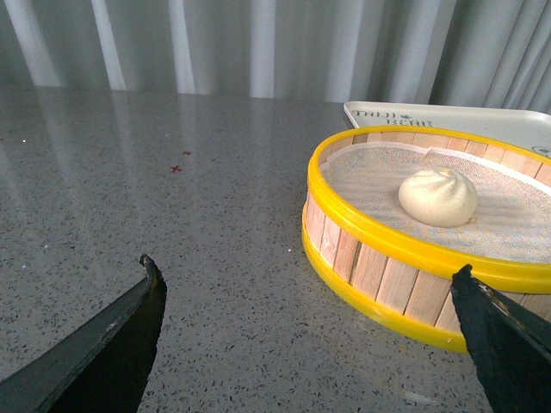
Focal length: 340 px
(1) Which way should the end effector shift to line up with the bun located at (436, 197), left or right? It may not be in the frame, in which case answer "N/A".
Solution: Right
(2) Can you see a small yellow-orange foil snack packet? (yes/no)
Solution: No
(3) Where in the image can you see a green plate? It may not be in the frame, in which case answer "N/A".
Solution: N/A
